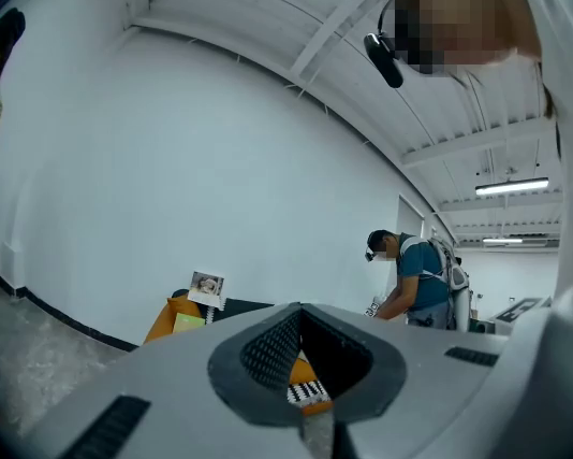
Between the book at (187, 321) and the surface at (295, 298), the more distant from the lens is the surface at (295, 298).
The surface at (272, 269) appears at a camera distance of 1.280 m.
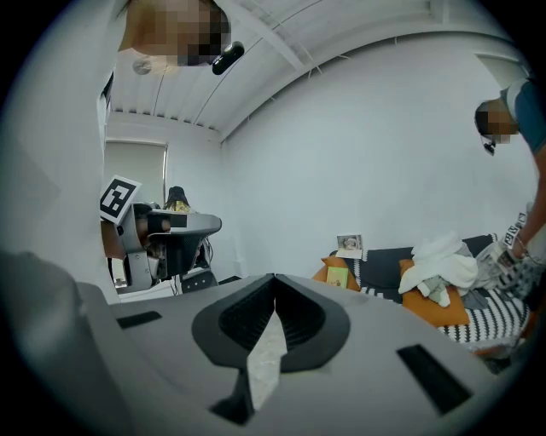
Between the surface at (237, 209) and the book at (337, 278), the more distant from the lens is the surface at (237, 209).
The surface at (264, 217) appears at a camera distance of 1.713 m.
